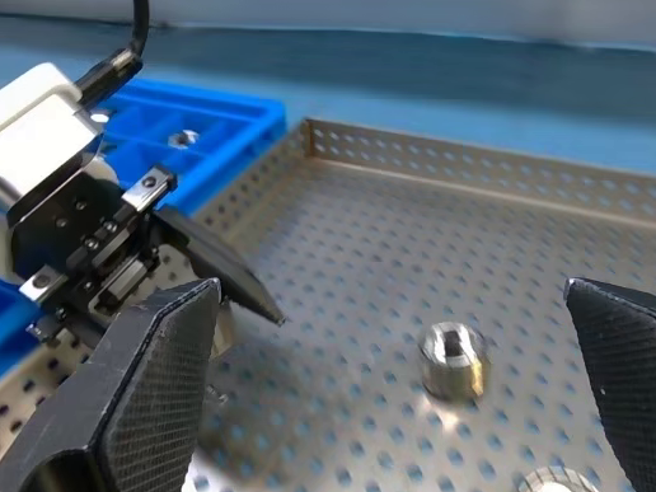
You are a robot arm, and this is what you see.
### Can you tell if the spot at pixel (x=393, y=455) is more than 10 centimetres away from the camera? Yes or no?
yes

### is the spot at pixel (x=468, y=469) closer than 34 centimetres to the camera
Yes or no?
yes

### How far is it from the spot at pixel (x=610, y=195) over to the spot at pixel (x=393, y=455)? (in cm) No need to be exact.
About 26 centimetres.

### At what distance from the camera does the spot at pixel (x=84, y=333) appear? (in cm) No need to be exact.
That's 22 centimetres.

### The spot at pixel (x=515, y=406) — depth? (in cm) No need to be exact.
Its depth is about 26 centimetres.

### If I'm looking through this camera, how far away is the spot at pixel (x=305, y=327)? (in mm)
I'd estimate 307 millimetres.

